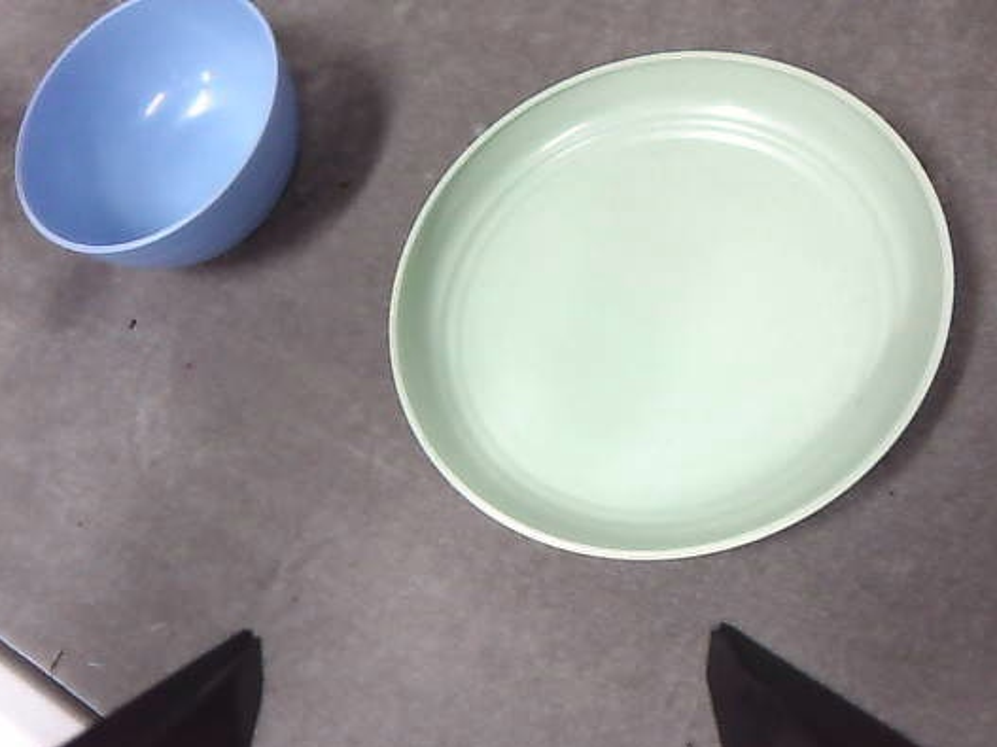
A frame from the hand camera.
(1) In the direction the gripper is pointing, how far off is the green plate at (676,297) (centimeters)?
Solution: 22.6 centimeters
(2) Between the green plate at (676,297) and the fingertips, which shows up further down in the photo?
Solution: the fingertips
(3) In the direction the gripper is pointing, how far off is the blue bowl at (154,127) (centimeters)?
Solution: 35.6 centimeters
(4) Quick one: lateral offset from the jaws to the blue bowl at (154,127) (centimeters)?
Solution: left: 16.5 centimeters
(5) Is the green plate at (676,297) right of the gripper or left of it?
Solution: right
